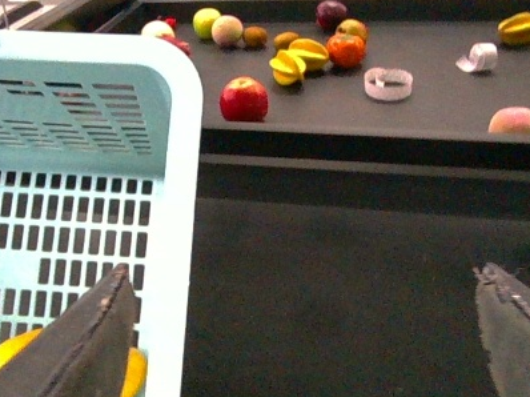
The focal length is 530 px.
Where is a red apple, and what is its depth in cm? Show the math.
Location: (243, 99)
Edges: (219, 99), (268, 99)
Span in the image = 268 - 219 = 49 px
Actual span ≈ 9.8 cm
Depth = focal length × actual span / span in the image = 530 × 9.8 / 49 = 106.0 cm
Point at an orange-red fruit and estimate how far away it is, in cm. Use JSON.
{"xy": [346, 51], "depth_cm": 123.9}
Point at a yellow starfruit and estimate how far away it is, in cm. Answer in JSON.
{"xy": [520, 28], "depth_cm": 125.2}
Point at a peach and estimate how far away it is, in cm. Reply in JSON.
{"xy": [514, 120], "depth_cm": 89.2}
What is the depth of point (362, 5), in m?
1.486
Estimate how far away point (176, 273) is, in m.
0.273
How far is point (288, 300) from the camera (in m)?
0.661
